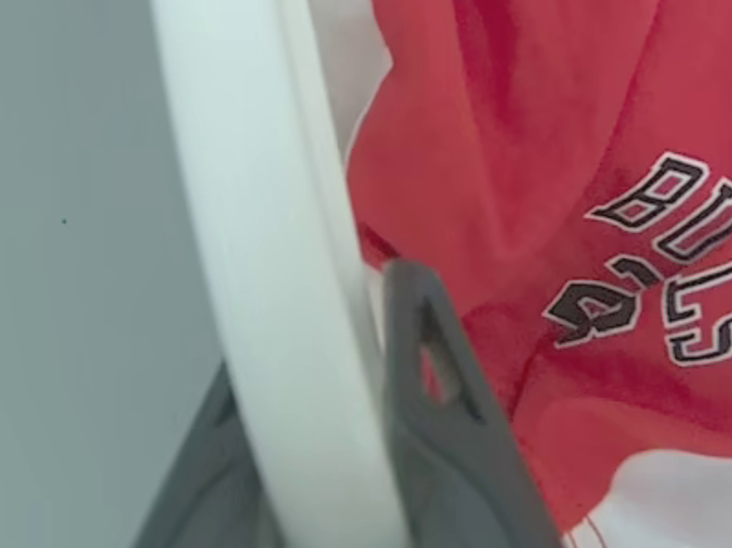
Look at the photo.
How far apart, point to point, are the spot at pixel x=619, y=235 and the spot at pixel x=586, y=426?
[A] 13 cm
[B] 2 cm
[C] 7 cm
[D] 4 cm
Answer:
[D]
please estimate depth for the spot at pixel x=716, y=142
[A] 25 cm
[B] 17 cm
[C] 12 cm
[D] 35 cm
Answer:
[B]
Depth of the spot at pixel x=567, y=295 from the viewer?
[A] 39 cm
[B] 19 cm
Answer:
[B]
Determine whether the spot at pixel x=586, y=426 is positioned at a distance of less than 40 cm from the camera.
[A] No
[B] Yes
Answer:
[B]
